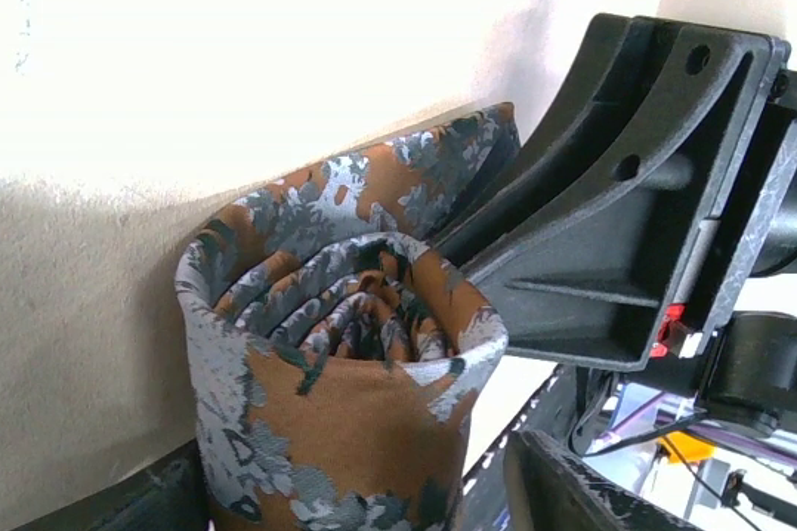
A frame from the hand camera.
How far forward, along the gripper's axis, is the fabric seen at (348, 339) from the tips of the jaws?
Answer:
17 millimetres.
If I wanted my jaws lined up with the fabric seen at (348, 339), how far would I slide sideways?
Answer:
6 millimetres to the left.
